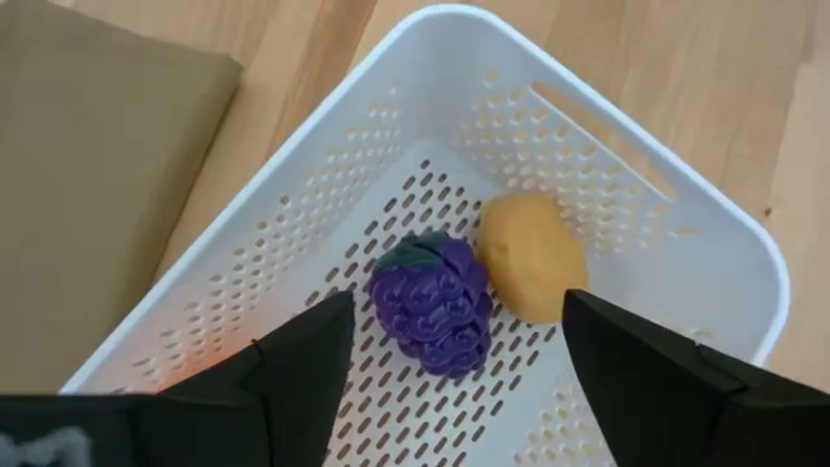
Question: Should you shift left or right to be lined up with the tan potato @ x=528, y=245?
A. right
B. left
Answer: A. right

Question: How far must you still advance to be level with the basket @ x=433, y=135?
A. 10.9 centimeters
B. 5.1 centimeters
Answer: A. 10.9 centimeters

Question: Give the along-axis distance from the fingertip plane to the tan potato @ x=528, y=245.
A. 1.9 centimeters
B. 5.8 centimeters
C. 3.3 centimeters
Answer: B. 5.8 centimeters

